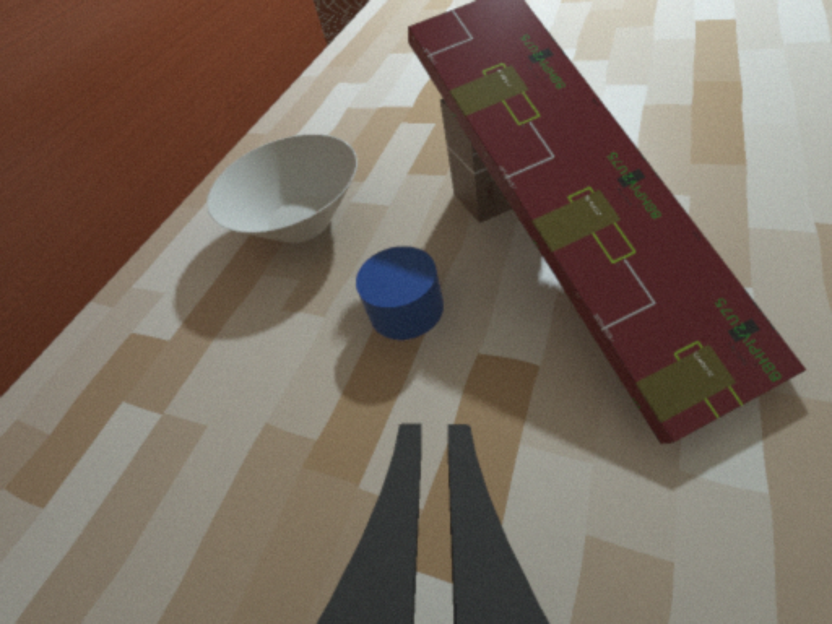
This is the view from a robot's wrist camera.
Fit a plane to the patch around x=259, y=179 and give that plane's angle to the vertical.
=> 39 deg
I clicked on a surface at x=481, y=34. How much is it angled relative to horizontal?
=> 22 deg
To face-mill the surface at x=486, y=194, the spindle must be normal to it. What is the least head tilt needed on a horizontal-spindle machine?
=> 0 deg
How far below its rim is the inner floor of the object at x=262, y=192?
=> 1.3 inches
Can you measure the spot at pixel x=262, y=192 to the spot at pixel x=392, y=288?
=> 6.1 inches
